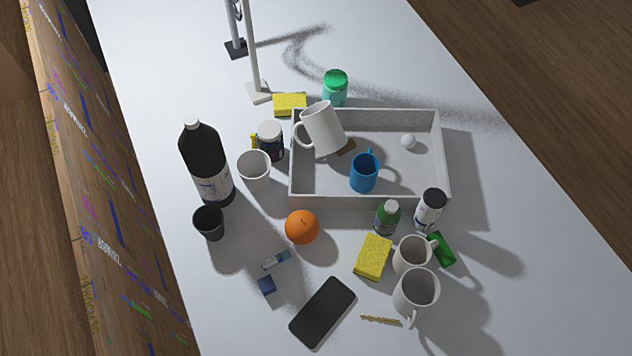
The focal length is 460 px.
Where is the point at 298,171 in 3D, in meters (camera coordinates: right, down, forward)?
(-0.045, -0.016, 1.180)

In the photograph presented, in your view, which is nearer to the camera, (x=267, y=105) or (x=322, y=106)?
(x=322, y=106)

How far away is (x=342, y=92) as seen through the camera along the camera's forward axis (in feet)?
3.928

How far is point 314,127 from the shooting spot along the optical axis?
110.4 cm

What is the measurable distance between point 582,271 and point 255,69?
935 mm

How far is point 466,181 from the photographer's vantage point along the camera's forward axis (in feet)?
3.850

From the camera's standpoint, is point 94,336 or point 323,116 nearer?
point 94,336

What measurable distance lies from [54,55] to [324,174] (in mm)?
785

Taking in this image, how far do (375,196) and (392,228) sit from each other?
0.082 meters

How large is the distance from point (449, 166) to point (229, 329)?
2.212 ft

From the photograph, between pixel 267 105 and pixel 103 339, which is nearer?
pixel 103 339

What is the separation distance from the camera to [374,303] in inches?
40.18

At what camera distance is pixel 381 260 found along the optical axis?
40.53 inches

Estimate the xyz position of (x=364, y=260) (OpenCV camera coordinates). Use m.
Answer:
(0.110, 0.184, 1.030)

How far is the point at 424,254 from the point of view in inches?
40.23

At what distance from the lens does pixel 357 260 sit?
1.029 meters

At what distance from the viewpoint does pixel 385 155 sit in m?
1.207
